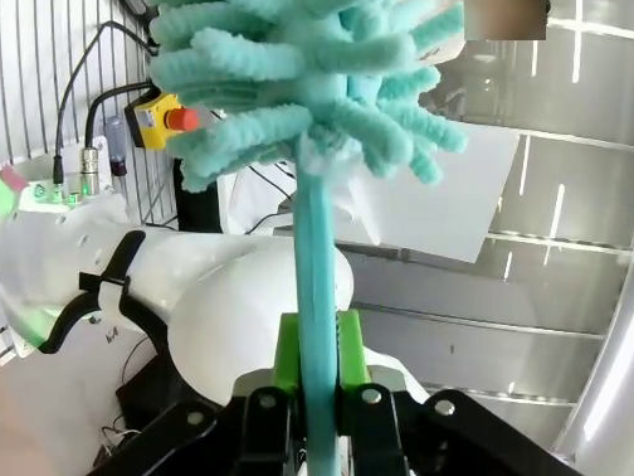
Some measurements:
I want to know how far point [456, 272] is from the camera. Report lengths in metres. about 2.77 metres
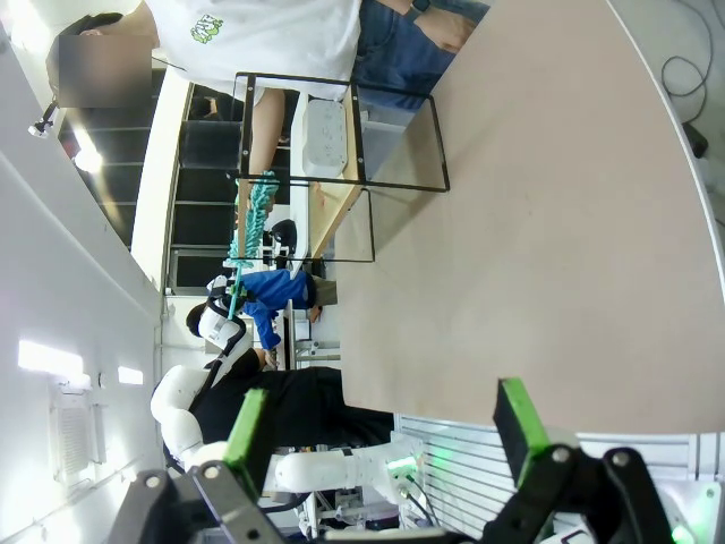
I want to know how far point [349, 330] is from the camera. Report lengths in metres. about 1.26 metres
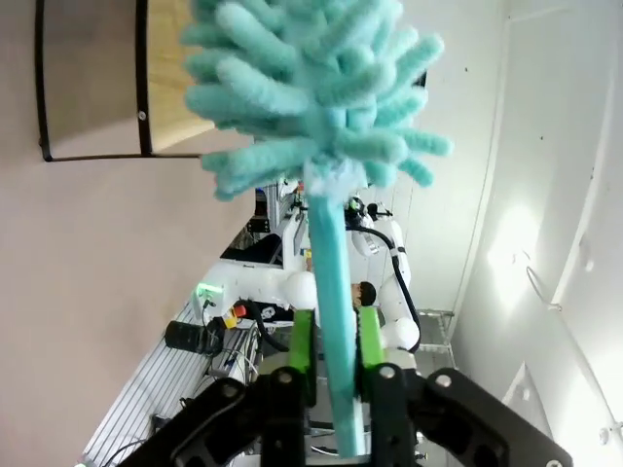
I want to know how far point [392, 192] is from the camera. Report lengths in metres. about 3.74 metres
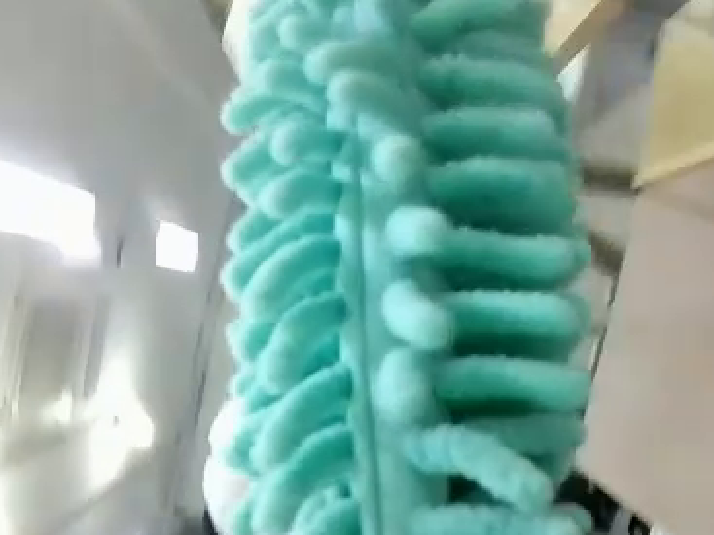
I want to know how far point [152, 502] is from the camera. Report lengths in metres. about 4.82 metres
